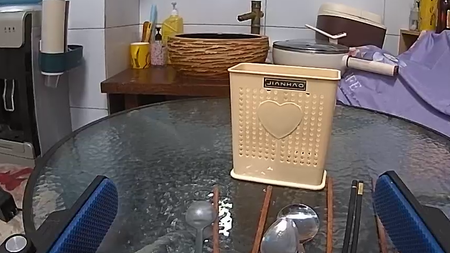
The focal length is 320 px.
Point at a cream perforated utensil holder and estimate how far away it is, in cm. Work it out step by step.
Pixel: (280, 105)
Opposite edges: (231, 121), (330, 130)
Apparent size = √((330 − 231)² + (130 − 121)²) = 99 px
True size ≈ 13.1 cm
Distance = focal length × true size ÷ apparent size = 320 × 13.1 ÷ 99 = 42.3 cm
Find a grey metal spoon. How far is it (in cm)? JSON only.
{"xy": [277, 247], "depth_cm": 28.3}
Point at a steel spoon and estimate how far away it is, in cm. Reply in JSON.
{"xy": [303, 216], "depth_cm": 31.9}
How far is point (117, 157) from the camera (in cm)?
49.0
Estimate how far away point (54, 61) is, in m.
0.864
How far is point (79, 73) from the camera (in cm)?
108.9
